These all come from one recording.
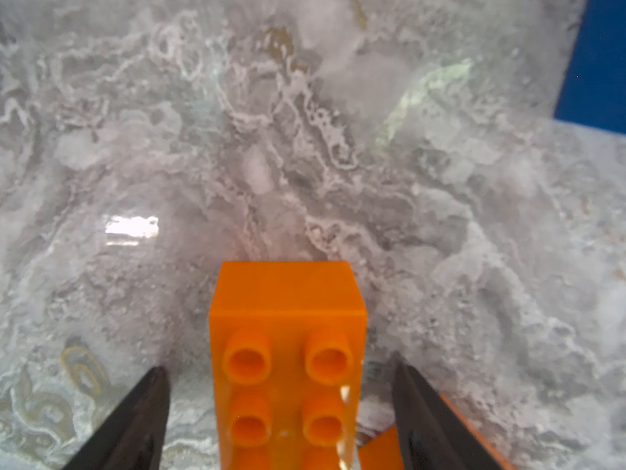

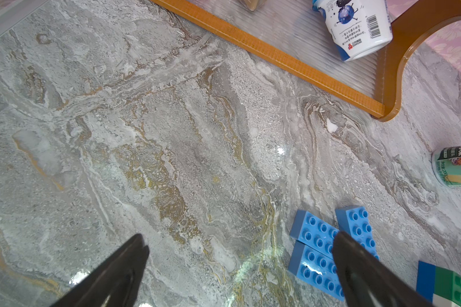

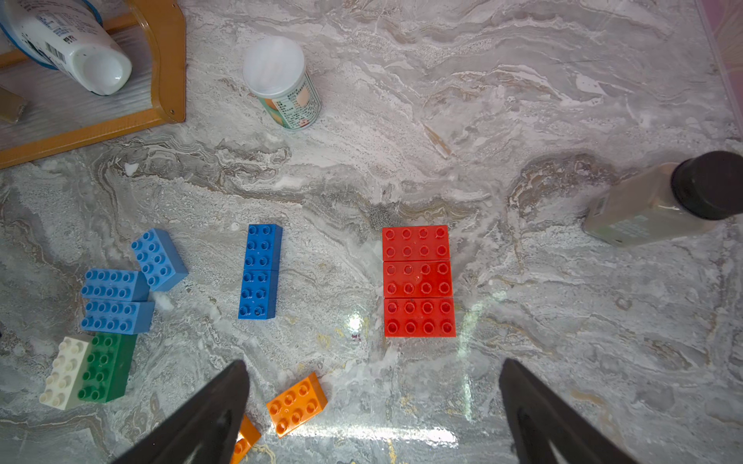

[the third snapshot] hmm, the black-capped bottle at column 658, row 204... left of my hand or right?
Right
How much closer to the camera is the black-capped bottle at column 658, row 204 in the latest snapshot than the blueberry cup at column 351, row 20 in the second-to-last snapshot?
7.4 cm
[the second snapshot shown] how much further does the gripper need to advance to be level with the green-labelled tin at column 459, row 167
17.9 cm
